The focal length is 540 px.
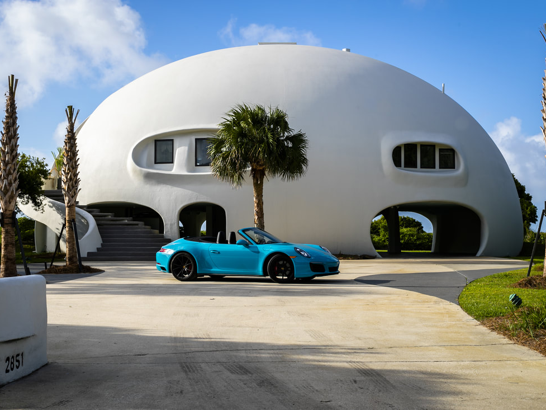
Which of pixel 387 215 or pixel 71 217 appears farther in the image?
pixel 387 215

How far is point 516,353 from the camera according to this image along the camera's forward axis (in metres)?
5.49

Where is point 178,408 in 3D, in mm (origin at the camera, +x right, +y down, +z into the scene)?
(-675, 1449, 3833)

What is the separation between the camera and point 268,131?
727 inches

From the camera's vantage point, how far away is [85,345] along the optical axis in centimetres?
585

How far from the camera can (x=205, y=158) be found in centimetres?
2531

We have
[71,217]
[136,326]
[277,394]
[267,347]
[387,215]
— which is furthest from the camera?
[387,215]

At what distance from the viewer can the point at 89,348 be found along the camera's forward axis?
572 cm

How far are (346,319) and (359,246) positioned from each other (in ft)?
57.4

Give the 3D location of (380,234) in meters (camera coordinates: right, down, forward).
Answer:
(9.50, 2.56, 47.60)

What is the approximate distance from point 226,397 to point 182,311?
4.18 meters

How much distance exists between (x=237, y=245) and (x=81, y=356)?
23.5 feet

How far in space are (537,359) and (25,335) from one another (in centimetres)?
475

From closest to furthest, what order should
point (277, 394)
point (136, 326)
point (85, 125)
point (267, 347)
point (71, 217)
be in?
point (277, 394), point (267, 347), point (136, 326), point (71, 217), point (85, 125)

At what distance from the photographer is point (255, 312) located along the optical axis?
7989 millimetres

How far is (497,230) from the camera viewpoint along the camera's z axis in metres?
26.6

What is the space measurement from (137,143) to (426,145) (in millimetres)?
13810

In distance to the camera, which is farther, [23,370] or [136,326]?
[136,326]

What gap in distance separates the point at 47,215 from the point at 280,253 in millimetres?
16051

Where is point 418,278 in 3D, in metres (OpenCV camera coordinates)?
(3.65, 1.85, 13.58)

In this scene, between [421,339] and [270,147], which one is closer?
[421,339]

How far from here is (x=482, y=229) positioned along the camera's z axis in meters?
26.7

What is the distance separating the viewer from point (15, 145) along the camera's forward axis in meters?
14.1
